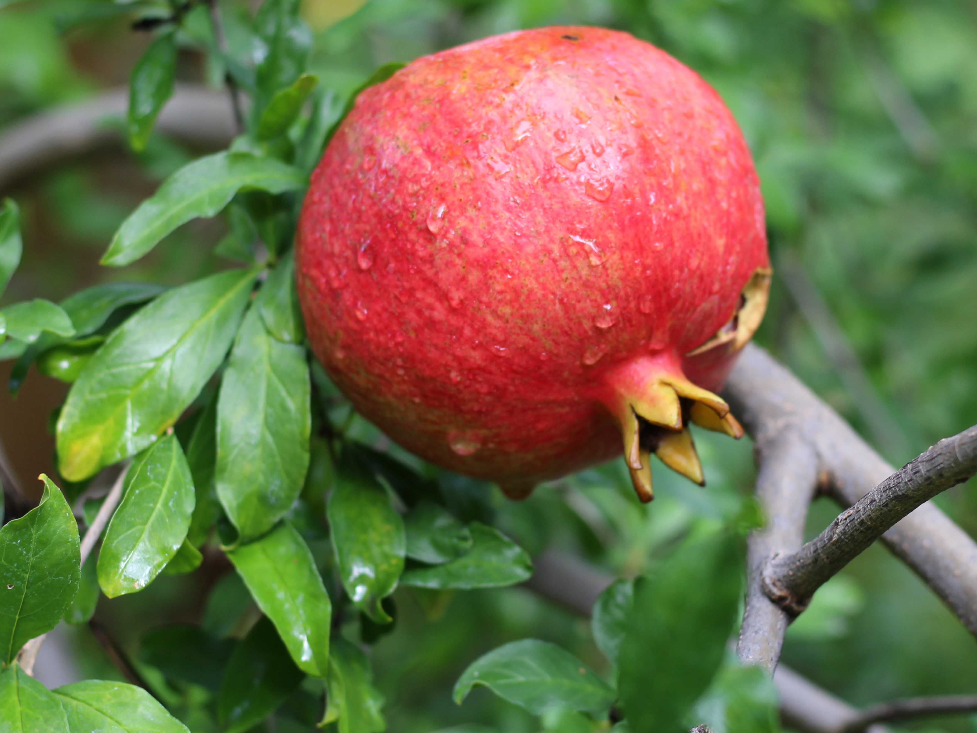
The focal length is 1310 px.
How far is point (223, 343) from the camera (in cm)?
29.6
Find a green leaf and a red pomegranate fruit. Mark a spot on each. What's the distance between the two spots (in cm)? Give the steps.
Green leaf: pixel (669, 621), depth ≈ 20.9 cm
Red pomegranate fruit: pixel (535, 257), depth ≈ 25.8 cm
Offset in the image plane ≈ 6.5 cm
Depth offset = 25.8 - 20.9 = 4.9 cm
Straight-line distance = sqrt(offset in the image plane^2 + depth offset^2) = sqrt(6.5^2 + 4.9^2) = 8.1 cm
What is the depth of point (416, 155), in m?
0.268
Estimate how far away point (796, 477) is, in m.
0.306
